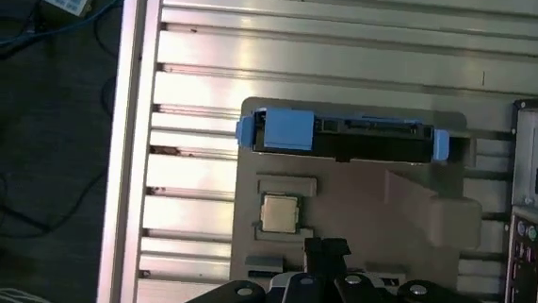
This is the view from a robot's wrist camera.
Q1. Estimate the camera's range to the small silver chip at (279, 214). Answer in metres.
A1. Approx. 0.341m

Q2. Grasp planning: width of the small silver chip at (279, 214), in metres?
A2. Approx. 0.034m

